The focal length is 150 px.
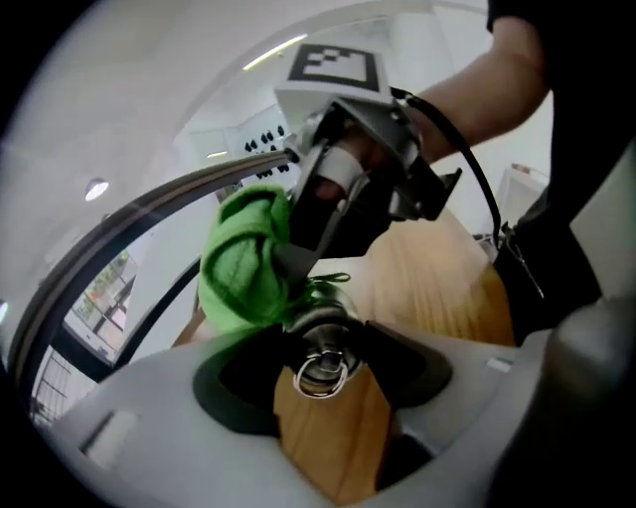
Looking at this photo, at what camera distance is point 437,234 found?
264mm

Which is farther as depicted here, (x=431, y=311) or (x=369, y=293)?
(x=369, y=293)

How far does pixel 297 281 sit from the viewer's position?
107 millimetres

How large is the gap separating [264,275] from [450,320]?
21.2cm

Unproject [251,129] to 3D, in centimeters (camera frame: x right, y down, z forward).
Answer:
(-159.8, -285.4, 266.8)

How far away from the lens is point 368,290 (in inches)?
8.55

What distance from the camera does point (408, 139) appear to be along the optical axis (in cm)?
7.5

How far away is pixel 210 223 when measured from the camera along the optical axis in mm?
1633

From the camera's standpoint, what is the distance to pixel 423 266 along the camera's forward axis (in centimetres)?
21.7

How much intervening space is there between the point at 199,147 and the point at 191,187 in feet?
10.74

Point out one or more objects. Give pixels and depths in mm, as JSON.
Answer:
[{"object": "container", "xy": [321, 339], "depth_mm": 61}]

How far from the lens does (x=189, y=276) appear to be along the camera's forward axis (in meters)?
0.33

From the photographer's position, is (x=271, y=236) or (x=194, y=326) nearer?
(x=271, y=236)

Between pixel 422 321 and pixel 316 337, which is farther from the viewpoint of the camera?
pixel 422 321

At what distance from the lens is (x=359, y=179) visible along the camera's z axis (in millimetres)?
98

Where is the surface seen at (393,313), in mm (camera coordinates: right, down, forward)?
(94, 79, 177)

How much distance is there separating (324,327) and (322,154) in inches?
4.00

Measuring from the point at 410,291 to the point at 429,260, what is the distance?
77 mm
